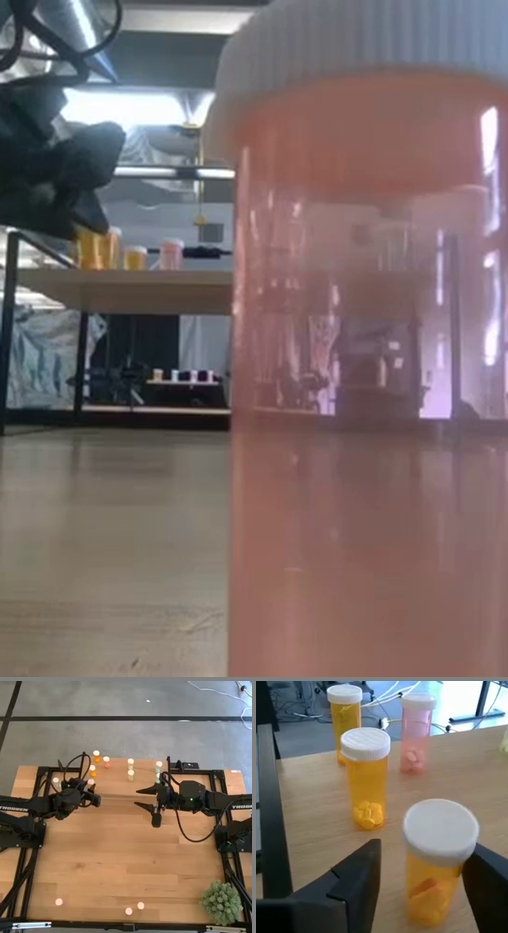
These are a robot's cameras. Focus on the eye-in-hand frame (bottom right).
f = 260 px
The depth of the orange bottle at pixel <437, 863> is 9 cm.
